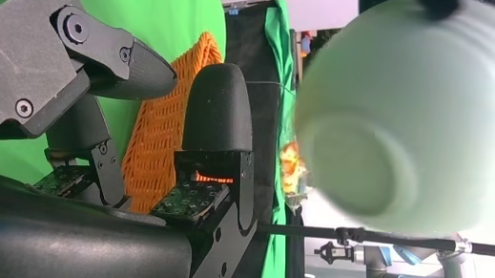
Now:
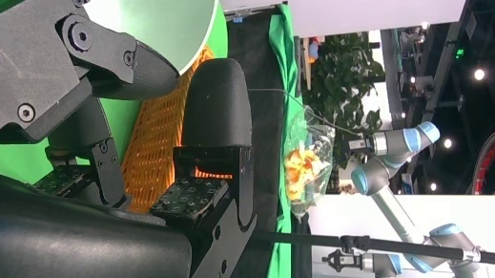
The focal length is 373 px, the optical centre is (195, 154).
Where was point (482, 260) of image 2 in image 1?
[473, 251]
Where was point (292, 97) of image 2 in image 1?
[287, 90]
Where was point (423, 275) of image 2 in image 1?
[412, 267]
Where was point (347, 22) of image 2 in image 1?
[338, 16]
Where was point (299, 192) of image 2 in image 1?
[293, 185]
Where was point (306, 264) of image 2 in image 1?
[299, 255]
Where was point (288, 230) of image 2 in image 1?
[283, 222]
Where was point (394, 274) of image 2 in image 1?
[384, 266]
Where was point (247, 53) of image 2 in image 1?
[243, 45]
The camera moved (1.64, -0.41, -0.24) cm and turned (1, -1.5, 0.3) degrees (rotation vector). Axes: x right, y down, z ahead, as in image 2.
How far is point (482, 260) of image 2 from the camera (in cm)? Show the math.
In image 1: (473, 251)
Lens distortion: small
Corrected for the turn = (473, 251) rotated by (-1, 1.5, -0.3) degrees = (490, 259)
Shift in x = 490 - 482 = 8 px, too small to triangulate
Depth ≈ 74.6 cm
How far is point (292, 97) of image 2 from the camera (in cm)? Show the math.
In image 1: (287, 90)
Lens distortion: small
Corrected for the turn = (287, 90) rotated by (-1, 1.5, -0.3) degrees = (297, 96)
Shift in x = 297 - 292 = 5 px, too small to triangulate
Depth ≈ 113.9 cm
